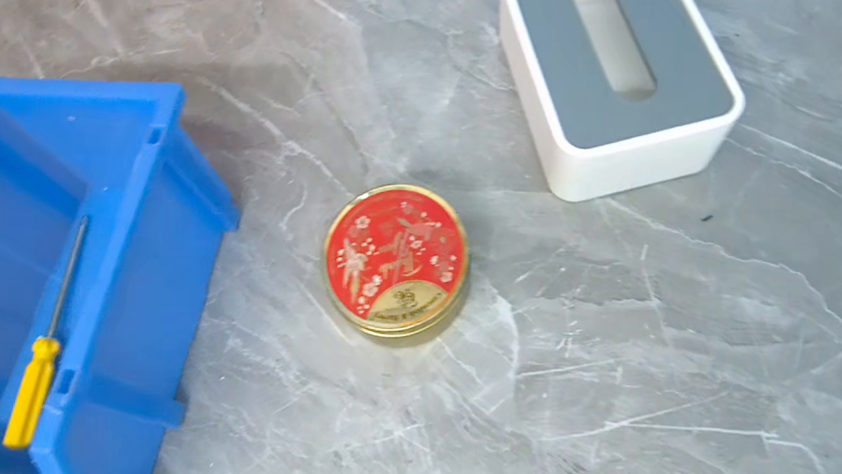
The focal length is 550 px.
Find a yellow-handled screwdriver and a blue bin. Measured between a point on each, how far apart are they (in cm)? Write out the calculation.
Yellow-handled screwdriver: pixel (45, 349), depth ~ 37.9 cm
Blue bin: pixel (45, 153), depth ~ 40.3 cm
Gap across the image ~ 13.1 cm
Depth gap = 40.3 - 37.9 = 2.4 cm
Total distance = sqrt(gap across the image**2 + depth gap**2) = sqrt(13.1**2 + 2.4**2) = 13.3 cm
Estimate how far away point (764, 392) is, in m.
0.336
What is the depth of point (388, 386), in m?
0.362
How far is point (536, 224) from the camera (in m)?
0.397
